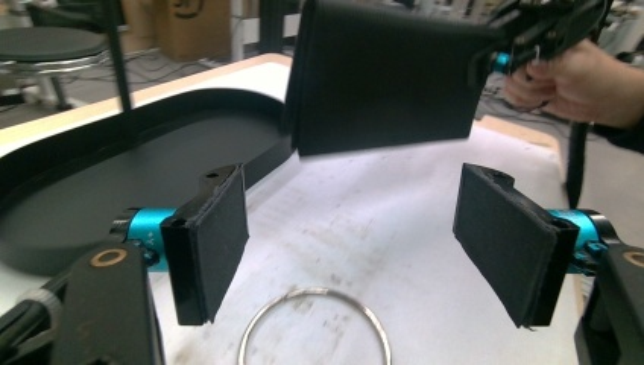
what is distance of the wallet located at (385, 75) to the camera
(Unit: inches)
8.9 in
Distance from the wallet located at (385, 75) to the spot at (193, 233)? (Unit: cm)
19.0 cm
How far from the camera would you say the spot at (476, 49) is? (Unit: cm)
26.2 cm
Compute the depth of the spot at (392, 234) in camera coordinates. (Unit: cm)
28.0 cm
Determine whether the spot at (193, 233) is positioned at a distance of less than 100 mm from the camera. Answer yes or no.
Yes
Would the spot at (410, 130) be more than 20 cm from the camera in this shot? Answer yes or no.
Yes
